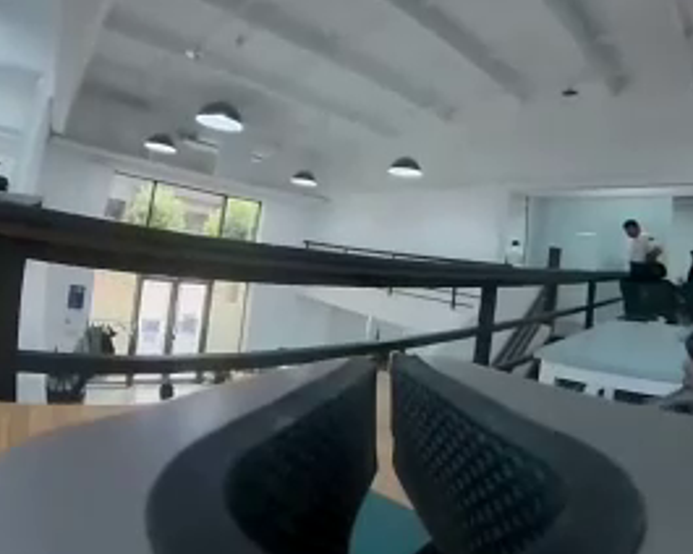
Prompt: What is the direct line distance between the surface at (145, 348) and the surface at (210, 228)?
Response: Close to 289.7 centimetres.

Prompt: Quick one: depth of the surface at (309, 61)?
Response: 529.3 centimetres from the camera.

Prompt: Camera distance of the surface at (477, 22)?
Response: About 396.8 centimetres.

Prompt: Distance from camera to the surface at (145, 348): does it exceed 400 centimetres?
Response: yes

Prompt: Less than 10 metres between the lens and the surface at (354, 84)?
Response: yes

